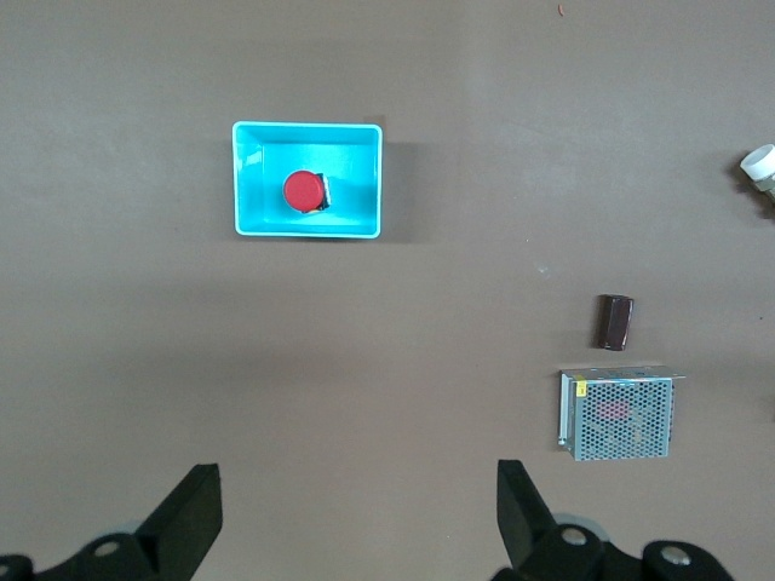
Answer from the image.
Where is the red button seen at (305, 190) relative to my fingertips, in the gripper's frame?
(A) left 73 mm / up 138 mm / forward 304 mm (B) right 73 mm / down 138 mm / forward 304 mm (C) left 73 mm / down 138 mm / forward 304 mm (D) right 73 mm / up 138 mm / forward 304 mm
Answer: A
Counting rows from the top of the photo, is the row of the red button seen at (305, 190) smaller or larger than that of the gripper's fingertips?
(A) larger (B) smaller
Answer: B
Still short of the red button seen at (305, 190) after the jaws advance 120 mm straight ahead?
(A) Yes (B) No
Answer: A
